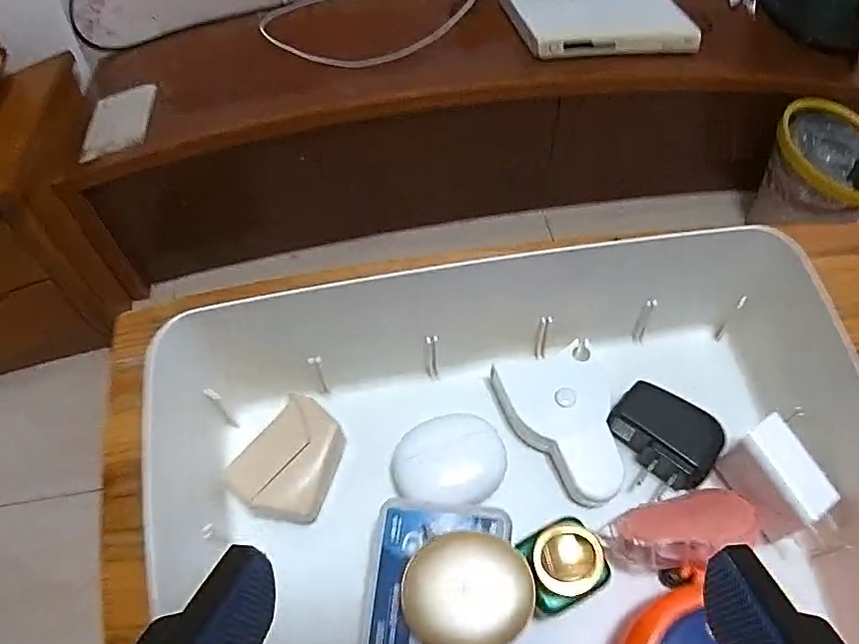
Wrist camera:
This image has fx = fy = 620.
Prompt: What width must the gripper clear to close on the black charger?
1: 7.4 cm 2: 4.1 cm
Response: 2

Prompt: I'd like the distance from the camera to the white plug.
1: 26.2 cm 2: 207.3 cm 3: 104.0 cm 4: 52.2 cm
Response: 1

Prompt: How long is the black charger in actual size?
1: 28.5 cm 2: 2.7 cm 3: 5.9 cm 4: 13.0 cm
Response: 3

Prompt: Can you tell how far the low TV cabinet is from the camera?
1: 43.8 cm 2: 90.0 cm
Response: 2

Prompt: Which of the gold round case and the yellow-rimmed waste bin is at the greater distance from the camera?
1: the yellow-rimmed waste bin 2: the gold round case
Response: 1

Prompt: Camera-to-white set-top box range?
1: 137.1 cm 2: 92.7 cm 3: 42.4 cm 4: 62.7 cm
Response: 2

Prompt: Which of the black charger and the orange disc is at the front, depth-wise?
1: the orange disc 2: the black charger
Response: 1

